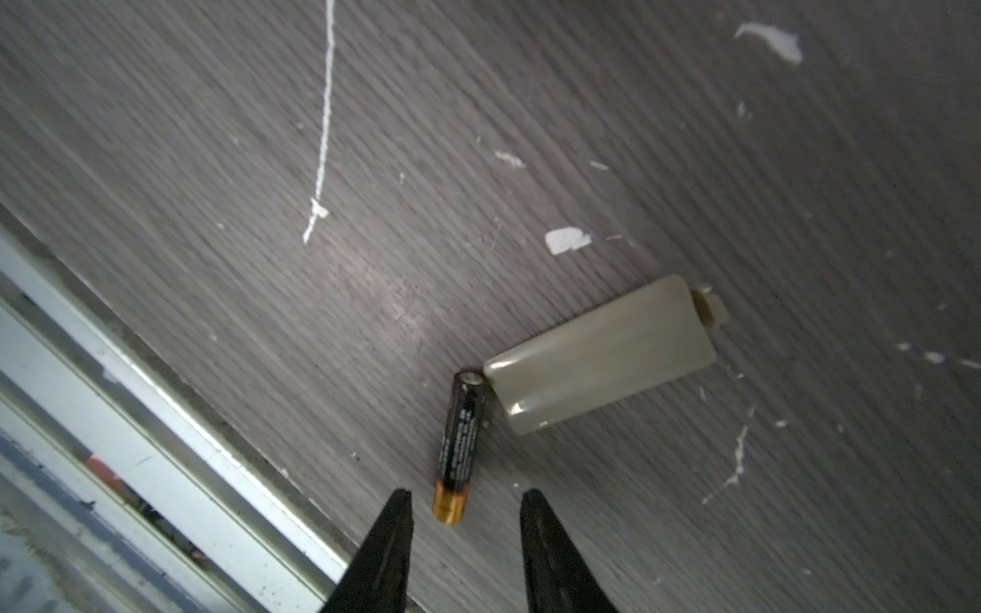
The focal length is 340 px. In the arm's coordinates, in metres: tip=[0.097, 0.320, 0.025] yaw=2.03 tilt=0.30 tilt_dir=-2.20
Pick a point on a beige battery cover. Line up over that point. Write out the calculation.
Beige battery cover: at (605, 352)
Where the gripper would land: (467, 490)
Offset right in the picture: about 0.036 m
Offset up in the picture: about 0.040 m
Picture right, in the arm's axes = (cos(yaw), sin(yaw)) = (cos(2.03), sin(2.03)) = (-0.443, 0.896)
Picture up, in the arm's axes = (-sin(yaw), cos(yaw)) = (-0.896, -0.443)
Move = offset right * picture right + offset up * picture up = 0.036 * (-0.443, 0.896) + 0.040 * (-0.896, -0.443) = (-0.052, 0.015) m
Target = tip + move = (0.097, 0.320) + (-0.052, 0.015) = (0.045, 0.335) m
Distance to move = sqrt((-0.052)^2 + 0.015^2) = 0.054 m
Lined up before the move (within 0.02 m)? 0.054 >= 0.02, so no
